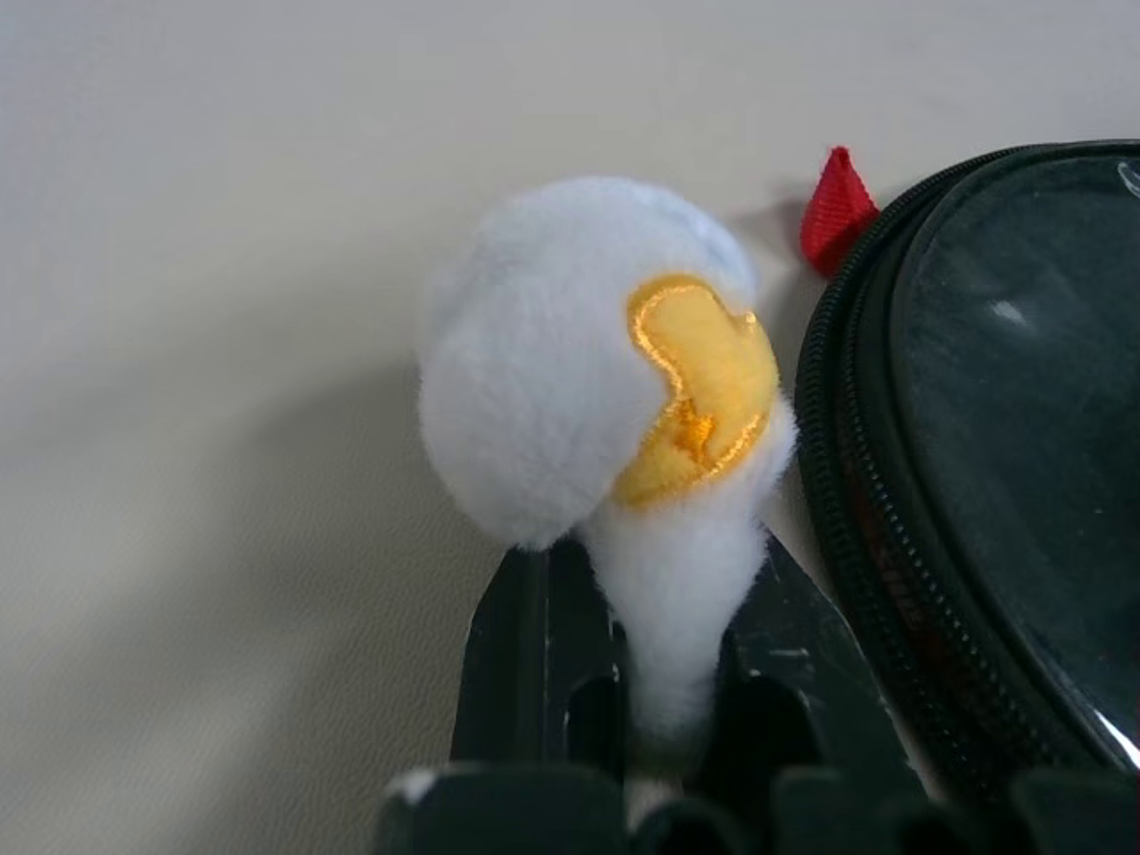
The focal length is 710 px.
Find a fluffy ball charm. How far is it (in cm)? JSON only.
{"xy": [597, 357], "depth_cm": 6.2}
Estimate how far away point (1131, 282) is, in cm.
13.7
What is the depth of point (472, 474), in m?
0.06
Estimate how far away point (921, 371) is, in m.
0.12
